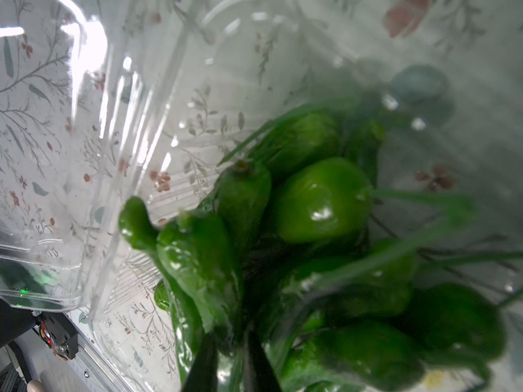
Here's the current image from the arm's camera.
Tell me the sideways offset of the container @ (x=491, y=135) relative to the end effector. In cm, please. Looks like 7.7 centimeters right.
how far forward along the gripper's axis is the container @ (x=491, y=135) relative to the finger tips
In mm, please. 11 millimeters in the pointing direction.
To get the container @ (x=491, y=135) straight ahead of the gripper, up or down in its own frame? You'd move up.
